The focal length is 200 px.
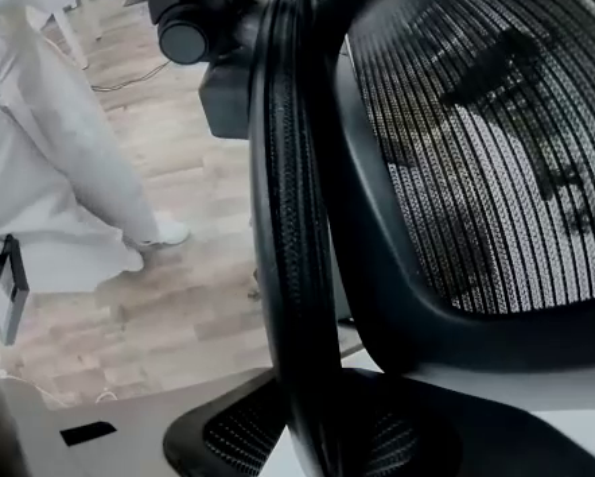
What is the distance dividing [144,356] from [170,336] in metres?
0.17

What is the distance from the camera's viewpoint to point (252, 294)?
0.93 m

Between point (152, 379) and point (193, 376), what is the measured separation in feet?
0.68

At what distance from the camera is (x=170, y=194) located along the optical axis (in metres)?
0.92

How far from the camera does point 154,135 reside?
3.138ft

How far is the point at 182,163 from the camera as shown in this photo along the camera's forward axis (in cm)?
96.8

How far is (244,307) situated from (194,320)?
0.24 m

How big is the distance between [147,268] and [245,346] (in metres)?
0.59

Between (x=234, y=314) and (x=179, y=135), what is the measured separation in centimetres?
98.4

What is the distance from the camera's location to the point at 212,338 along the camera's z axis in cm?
83.7

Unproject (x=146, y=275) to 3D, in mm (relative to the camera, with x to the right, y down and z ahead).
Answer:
(-703, 151, 821)

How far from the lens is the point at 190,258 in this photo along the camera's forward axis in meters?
0.89

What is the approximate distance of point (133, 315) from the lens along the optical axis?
76.6 centimetres

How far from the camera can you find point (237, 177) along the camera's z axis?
1.03 meters

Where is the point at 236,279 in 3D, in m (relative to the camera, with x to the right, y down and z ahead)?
(-0.290, 0.188, 0.925)

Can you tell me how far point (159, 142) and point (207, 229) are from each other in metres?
0.57

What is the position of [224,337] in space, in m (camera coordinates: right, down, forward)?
(-0.349, 0.451, 0.853)

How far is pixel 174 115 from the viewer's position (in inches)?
39.62
